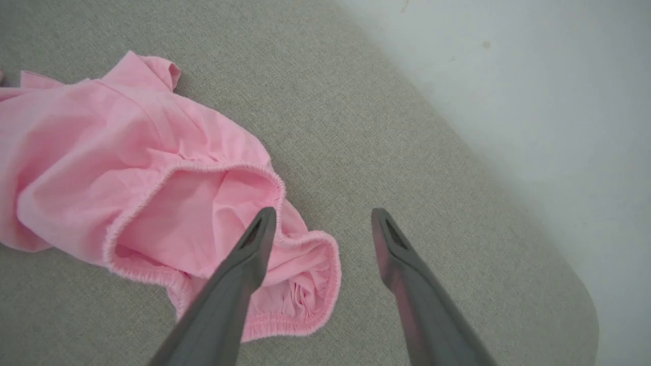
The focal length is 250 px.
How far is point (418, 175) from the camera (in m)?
0.276
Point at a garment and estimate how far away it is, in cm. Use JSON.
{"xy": [127, 168], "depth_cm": 16.1}
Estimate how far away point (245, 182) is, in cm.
17.7
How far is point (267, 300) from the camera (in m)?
0.187
